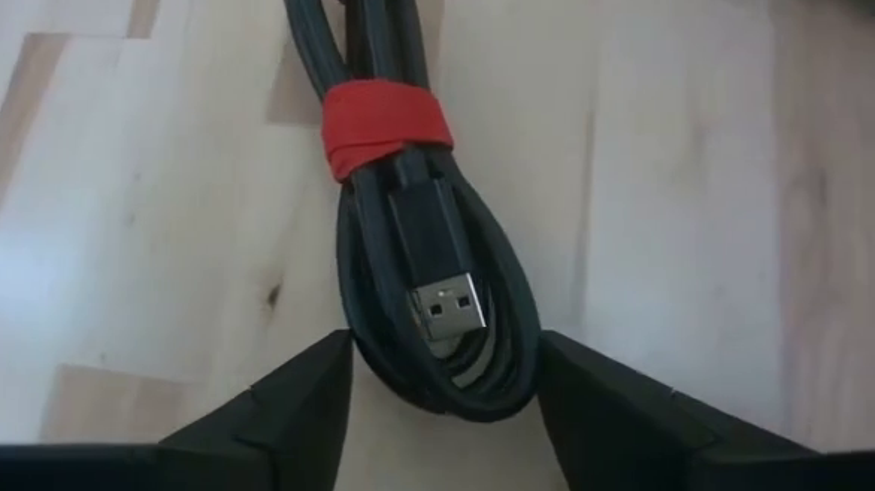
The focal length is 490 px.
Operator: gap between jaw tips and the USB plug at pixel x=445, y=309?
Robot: Roughly 1.2 cm.
